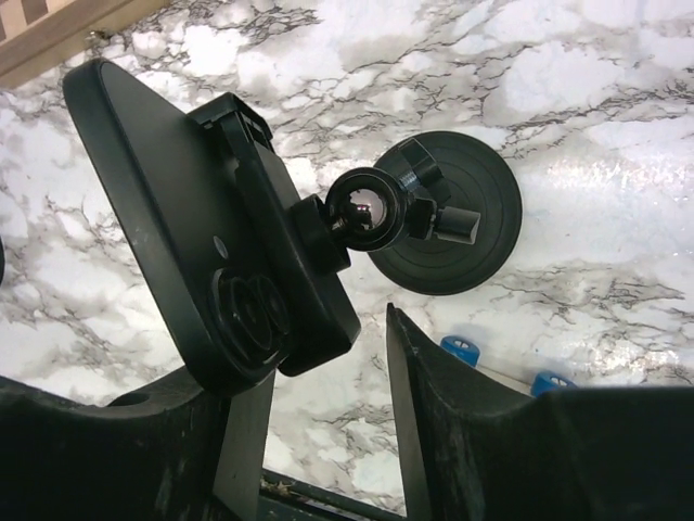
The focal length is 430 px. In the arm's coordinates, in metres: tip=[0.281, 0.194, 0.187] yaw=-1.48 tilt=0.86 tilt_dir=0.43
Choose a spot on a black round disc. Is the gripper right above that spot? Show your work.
Black round disc: pixel (432, 266)
Going straight down, the gripper lands at: (422, 274)
Offset right in the image ≈ 0.007 m
Offset up in the image ≈ 0.006 m
Image right, in the arm's axes = (cos(yaw), sin(yaw)) = (cos(-1.48), sin(-1.48)) = (0.091, -0.996)
Image up, in the arm's axes = (-sin(yaw), cos(yaw)) = (0.996, 0.091)
Move = offset right * image right + offset up * image up = 0.007 * (0.091, -0.996) + 0.006 * (0.996, 0.091) = (0.007, -0.006) m
Target = tip + move = (0.281, 0.194) + (0.007, -0.006) = (0.288, 0.188) m
Distance to move = sqrt(0.007^2 + (-0.006)^2) = 0.009 m
Lined up (within 0.02 m)? 0.009 < 0.02, so yes
